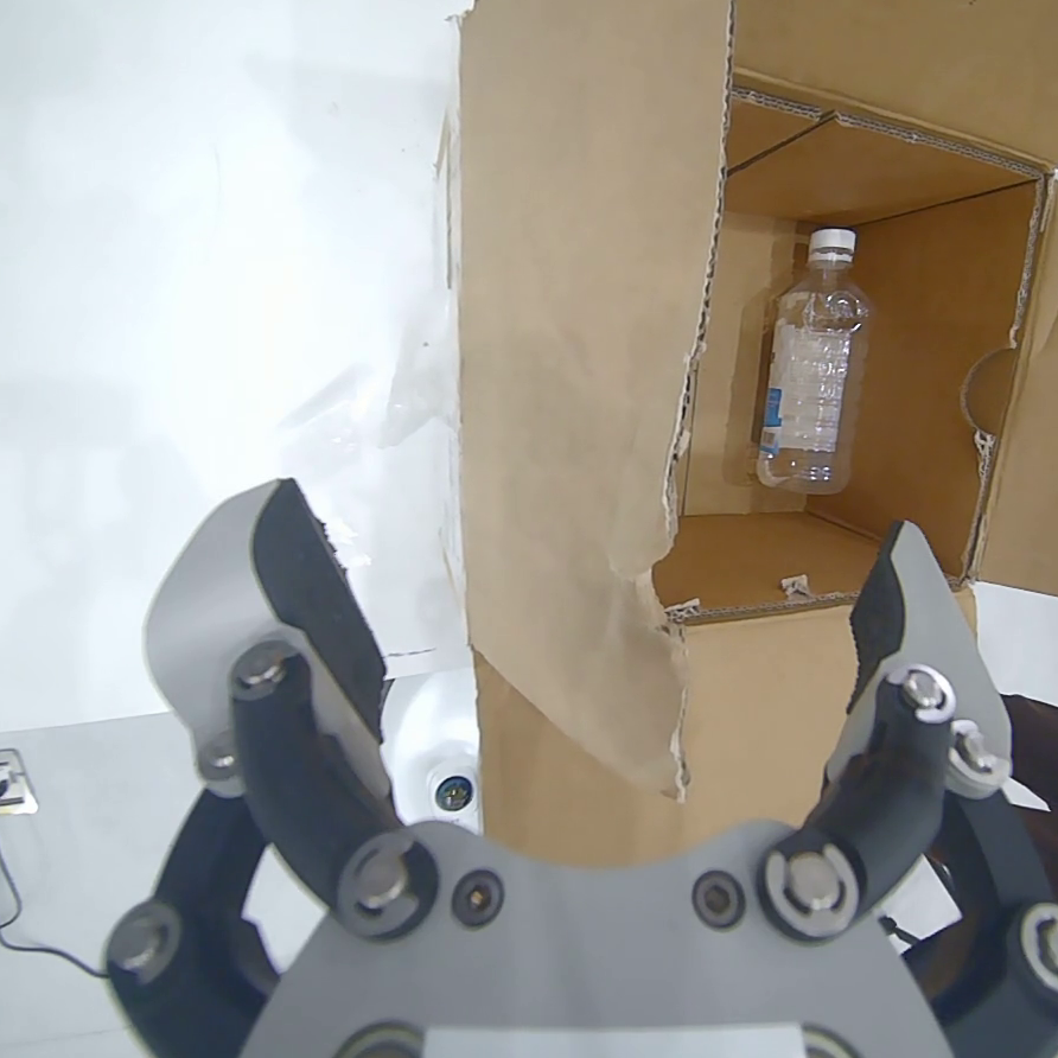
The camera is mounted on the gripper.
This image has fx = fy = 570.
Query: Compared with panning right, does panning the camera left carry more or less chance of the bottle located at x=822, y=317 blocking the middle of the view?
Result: less
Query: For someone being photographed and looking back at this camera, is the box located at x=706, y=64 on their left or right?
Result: left
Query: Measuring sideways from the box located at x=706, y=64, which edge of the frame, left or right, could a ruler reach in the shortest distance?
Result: right
